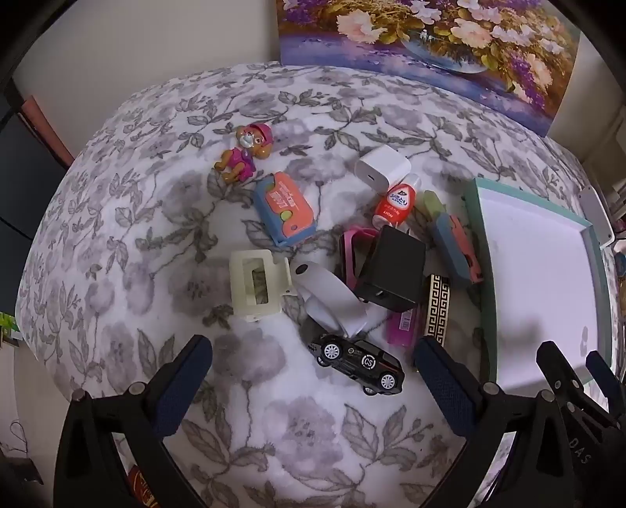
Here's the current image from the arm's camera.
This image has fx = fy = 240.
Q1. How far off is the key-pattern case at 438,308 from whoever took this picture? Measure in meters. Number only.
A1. 0.169

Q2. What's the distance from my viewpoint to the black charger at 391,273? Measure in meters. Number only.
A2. 0.150

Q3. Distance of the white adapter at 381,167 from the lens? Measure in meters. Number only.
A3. 0.203

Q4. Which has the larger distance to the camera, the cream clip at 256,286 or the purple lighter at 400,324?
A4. cream clip

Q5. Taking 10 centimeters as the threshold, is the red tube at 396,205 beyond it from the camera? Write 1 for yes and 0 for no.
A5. 1

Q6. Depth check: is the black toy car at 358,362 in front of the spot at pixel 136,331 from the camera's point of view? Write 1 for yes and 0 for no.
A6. 1

